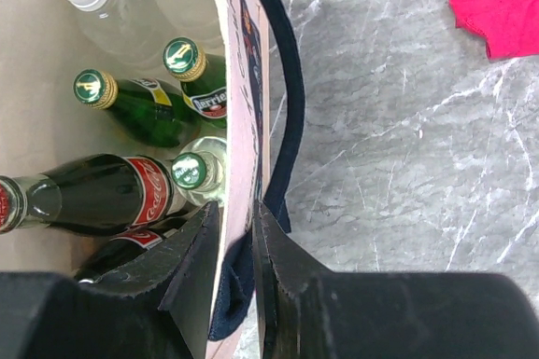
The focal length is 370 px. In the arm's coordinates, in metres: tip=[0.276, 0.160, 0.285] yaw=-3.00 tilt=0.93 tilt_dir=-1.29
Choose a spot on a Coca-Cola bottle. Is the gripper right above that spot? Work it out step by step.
Coca-Cola bottle: at (104, 195)
Spot straight below the gripper: (290, 192)
Gap right in the image: about -0.106 m
Gap up in the image: about 0.003 m
Image right, in the arm's axes = (cos(yaw), sin(yaw)) = (cos(-3.00), sin(-3.00)) = (-0.990, -0.141)
Image up, in the arm's axes = (-sin(yaw), cos(yaw)) = (0.141, -0.990)
Move = gap right * image right + gap up * image up = -0.106 * (-0.990, -0.141) + 0.003 * (0.141, -0.990) = (0.105, 0.012) m
New position = tip + move = (0.276, 0.160) + (0.105, 0.012) = (0.381, 0.172) m
Length of the move = sqrt(0.105^2 + 0.012^2) = 0.106 m
Lined up (within 0.02 m)? 0.106 >= 0.02, so no
